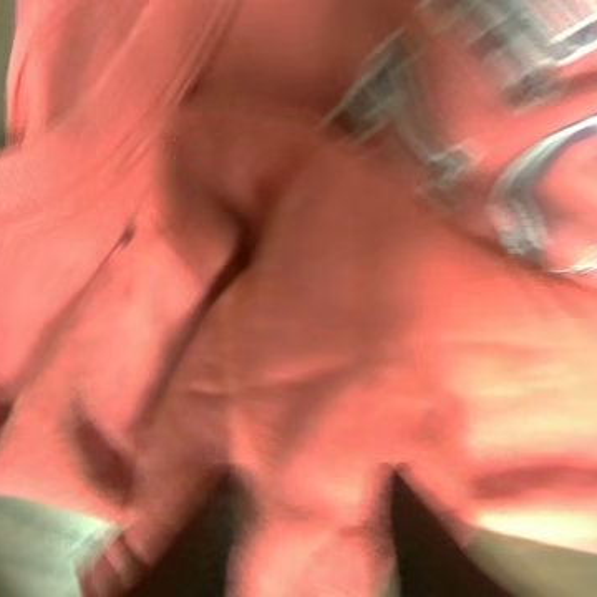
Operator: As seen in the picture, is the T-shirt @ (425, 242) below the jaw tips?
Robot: no
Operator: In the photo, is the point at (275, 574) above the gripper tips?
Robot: no
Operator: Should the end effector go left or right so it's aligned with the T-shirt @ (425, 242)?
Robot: right
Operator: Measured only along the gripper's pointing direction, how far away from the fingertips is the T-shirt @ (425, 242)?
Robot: ~0.076 m
